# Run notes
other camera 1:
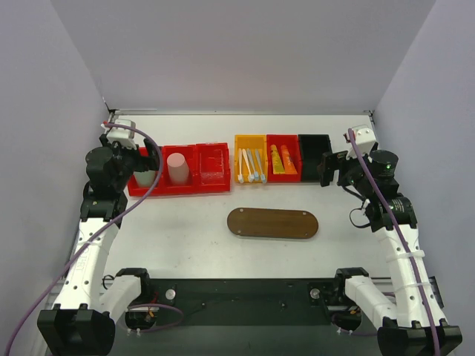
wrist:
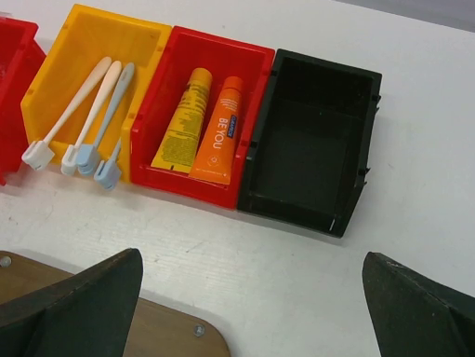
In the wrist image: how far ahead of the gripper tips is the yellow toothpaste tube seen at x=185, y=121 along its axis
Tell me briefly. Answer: Estimated 27.0 centimeters.
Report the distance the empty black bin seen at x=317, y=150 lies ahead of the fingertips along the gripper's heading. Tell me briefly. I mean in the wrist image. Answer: Roughly 27.2 centimeters ahead of the tips.
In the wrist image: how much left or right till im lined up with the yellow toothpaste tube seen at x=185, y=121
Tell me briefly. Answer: Probably 8.1 centimeters to the left.
